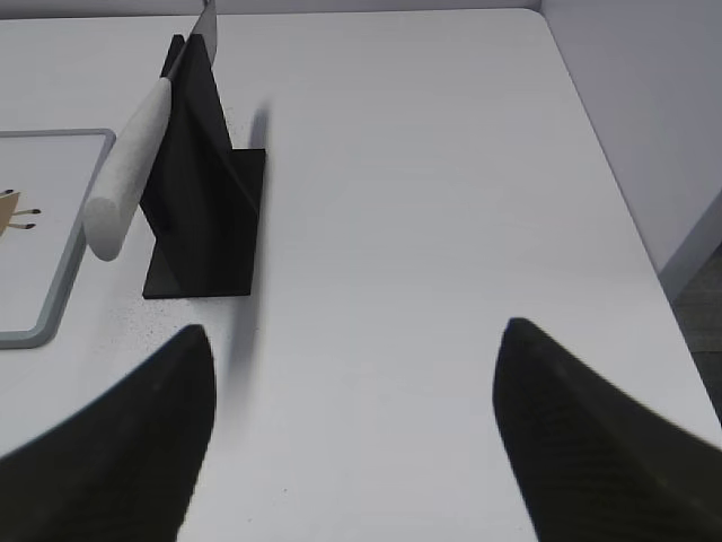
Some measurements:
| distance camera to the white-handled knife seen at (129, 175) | 278 mm |
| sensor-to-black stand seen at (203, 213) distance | 389 mm |
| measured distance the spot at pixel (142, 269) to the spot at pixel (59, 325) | 67 mm |
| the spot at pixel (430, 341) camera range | 378 mm |
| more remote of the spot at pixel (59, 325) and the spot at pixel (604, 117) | the spot at pixel (604, 117) |
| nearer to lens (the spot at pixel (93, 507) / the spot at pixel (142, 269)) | the spot at pixel (93, 507) |
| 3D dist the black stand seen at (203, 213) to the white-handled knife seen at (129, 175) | 112 mm |
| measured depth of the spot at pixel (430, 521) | 311 mm |
